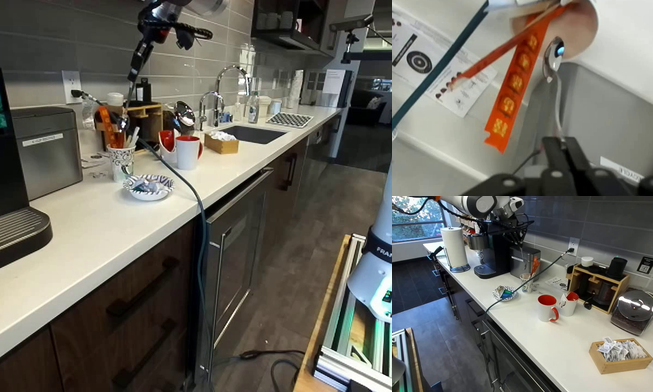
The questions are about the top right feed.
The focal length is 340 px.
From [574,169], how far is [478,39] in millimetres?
395

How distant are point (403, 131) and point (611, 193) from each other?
0.478 meters

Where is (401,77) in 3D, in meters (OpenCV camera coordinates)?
(-0.209, -0.036, 0.576)

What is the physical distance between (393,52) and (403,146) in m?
0.153

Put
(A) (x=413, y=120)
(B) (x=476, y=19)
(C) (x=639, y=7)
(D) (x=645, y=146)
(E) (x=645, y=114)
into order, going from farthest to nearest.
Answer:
(A) (x=413, y=120), (E) (x=645, y=114), (D) (x=645, y=146), (C) (x=639, y=7), (B) (x=476, y=19)

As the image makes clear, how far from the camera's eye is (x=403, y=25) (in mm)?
502

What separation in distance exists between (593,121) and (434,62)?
0.265 metres

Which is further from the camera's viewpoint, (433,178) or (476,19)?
(433,178)

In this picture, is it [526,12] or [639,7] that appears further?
[639,7]

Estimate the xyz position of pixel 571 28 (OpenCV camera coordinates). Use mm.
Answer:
(51, -74, 375)

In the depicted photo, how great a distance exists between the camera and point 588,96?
0.479m

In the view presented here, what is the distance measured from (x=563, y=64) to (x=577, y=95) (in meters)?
0.057

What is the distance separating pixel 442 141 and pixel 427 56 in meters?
0.144

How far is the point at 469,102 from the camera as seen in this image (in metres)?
0.590

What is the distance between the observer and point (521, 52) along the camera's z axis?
0.355 m

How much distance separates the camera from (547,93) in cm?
47.1

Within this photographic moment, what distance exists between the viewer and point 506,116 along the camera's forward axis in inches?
12.66

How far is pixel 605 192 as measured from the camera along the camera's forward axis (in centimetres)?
11.6

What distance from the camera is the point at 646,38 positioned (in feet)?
1.511

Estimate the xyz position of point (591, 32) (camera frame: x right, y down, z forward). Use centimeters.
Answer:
(6.7, -6.5, 34.8)

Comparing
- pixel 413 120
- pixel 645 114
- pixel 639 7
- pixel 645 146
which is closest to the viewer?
pixel 639 7

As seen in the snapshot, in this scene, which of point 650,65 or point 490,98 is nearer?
point 650,65

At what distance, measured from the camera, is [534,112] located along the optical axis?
49.4 centimetres
